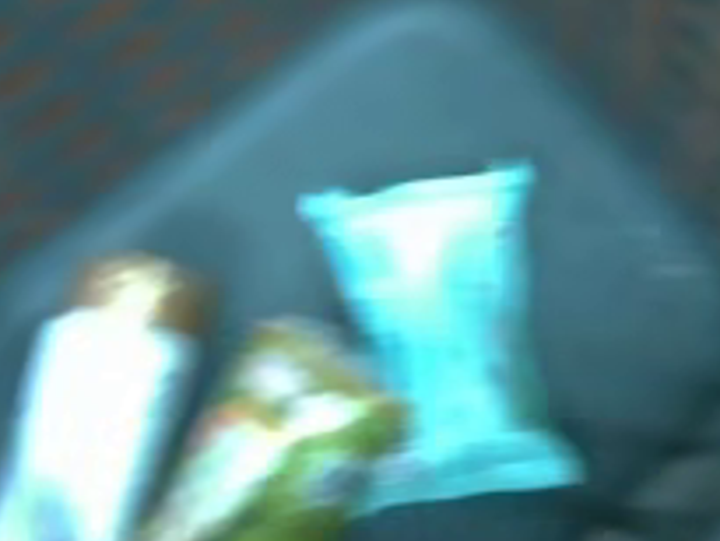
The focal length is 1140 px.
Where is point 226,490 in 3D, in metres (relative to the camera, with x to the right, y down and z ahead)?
(-0.043, 0.075, 0.406)

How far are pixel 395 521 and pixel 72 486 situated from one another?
11.5 cm

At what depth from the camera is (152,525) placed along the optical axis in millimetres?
413

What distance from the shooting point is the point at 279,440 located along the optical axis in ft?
1.325

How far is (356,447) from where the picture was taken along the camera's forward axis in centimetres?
40.5

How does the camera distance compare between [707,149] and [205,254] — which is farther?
[205,254]

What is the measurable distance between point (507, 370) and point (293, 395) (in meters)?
0.084

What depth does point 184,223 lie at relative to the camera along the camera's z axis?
1.632ft

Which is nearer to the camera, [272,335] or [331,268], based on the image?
[272,335]

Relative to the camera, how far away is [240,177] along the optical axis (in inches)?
19.62

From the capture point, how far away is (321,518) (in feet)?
1.379

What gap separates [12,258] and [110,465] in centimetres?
9.8

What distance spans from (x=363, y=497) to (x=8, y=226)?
16.4cm

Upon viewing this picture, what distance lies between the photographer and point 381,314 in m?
0.447

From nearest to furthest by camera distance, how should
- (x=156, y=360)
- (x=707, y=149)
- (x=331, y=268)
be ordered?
(x=707, y=149), (x=156, y=360), (x=331, y=268)

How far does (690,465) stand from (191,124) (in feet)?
0.785

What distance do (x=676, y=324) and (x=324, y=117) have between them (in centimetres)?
16.9

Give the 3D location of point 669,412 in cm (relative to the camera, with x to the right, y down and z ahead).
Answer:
(12.1, 5.6, 44.0)

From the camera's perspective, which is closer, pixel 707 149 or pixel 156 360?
pixel 707 149

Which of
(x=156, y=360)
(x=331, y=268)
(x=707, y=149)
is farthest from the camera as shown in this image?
(x=331, y=268)

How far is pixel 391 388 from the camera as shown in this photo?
43.8cm

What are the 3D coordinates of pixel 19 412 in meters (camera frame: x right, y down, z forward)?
(-0.128, 0.057, 0.489)

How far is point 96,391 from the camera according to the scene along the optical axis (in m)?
0.439
